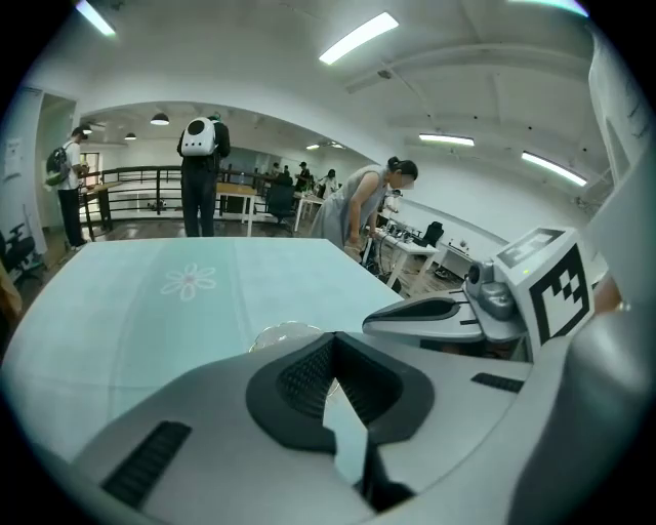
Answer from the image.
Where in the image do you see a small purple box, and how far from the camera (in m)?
Can't see any small purple box.

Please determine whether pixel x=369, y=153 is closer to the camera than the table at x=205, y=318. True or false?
False.

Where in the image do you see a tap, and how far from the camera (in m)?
Not in this picture.

